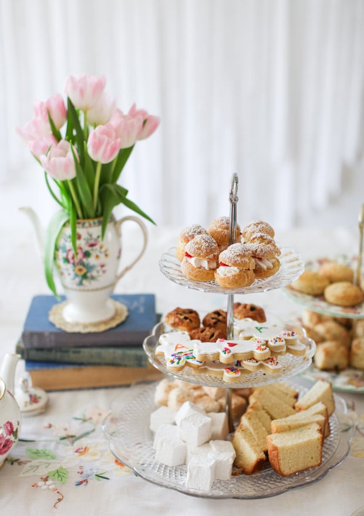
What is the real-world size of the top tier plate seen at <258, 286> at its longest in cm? 17.7 centimeters
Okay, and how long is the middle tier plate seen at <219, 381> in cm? 20.2 centimeters
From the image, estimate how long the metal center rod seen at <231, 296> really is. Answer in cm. 33.1 centimeters
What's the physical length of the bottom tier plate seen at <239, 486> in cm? 30.2 centimeters
